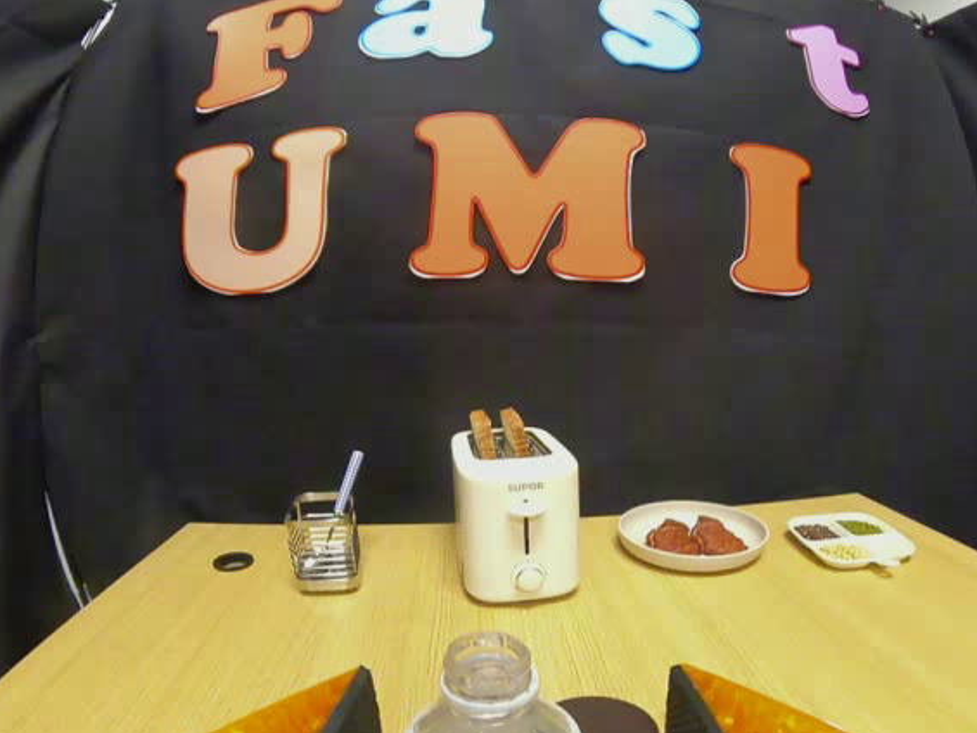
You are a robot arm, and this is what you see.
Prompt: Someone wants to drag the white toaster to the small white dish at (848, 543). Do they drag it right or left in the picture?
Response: Right

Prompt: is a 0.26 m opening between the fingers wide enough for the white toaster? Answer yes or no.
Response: Yes

